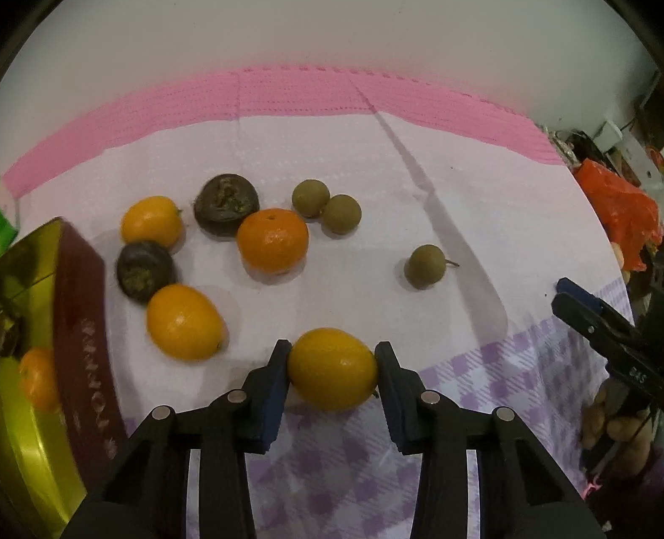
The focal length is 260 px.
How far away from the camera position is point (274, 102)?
9.15 inches

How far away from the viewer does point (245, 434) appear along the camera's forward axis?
61mm

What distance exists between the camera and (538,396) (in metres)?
0.125

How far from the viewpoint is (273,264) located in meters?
0.130

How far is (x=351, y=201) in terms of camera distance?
0.515 feet

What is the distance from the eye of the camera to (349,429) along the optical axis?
0.387ft

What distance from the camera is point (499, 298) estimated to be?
169mm

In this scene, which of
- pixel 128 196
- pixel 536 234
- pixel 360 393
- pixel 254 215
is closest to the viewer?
pixel 360 393

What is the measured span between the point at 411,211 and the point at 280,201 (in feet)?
0.317

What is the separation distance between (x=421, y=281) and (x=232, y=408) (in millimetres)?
129

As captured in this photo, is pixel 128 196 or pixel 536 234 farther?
pixel 536 234

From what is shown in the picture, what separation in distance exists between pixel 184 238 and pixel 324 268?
0.094 m

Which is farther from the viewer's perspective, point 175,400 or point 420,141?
point 420,141

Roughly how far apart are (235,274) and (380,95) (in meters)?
0.282

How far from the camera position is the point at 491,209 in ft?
0.694

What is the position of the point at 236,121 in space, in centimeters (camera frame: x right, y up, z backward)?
(-9.2, 14.5, -21.1)

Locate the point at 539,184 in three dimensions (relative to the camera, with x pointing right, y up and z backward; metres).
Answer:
(0.299, 0.126, -0.271)
